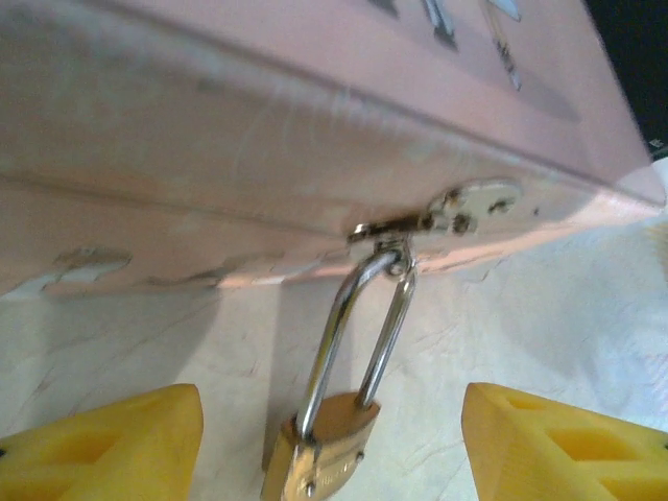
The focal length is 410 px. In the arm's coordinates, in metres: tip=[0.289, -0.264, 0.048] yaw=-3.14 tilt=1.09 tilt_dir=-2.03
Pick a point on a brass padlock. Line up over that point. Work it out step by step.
Brass padlock: at (323, 444)
Going straight down, the gripper lands at: (259, 416)
Gap right in the image ≈ 0.001 m
Gap up in the image ≈ -0.007 m
Image right, in the arm's axes = (cos(yaw), sin(yaw)) = (cos(-3.14), sin(-3.14)) = (-1.000, -0.002)
Image up, in the arm's axes = (-sin(yaw), cos(yaw)) = (0.002, -1.000)
Move = gap right × image right + gap up × image up = 0.001 × (-1.000, -0.002) + (-0.007) × (0.002, -1.000) = (-0.001, 0.007) m
Target = tip + move = (0.289, -0.264) + (-0.001, 0.007) = (0.288, -0.257) m
Distance to move = √((-0.001)² + 0.007²) = 0.007 m
Already lined up (within 0.02 m)? 0.007 < 0.02, so yes
